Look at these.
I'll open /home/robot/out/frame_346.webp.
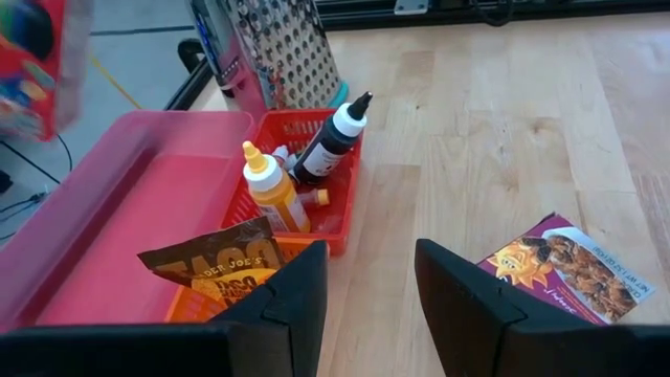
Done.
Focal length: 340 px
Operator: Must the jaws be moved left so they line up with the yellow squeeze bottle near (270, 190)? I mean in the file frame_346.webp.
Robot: yes
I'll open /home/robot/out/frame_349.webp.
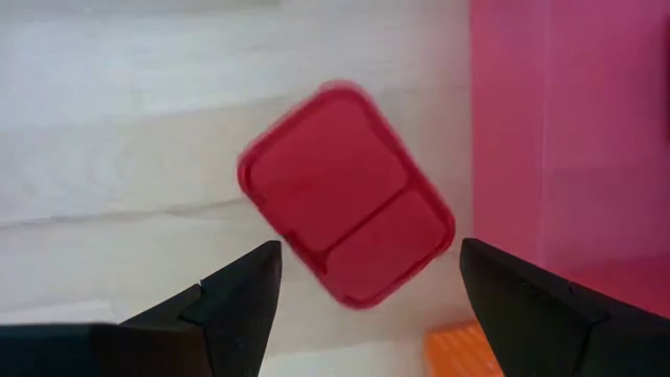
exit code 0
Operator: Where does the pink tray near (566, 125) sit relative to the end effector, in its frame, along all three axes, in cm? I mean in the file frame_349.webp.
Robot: 11.6 to the right, 2.7 up, 9.1 forward
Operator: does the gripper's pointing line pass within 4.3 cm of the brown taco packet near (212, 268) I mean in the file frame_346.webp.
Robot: no
